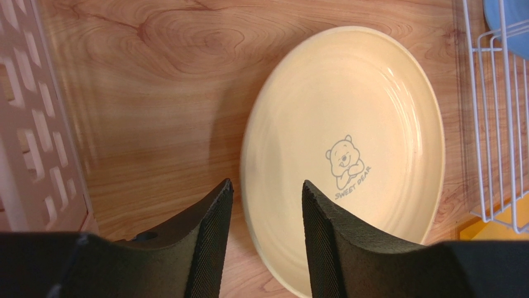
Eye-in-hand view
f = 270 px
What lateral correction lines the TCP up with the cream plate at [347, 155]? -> Right by 6.5 centimeters.
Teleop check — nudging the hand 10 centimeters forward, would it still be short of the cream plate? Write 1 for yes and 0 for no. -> 0
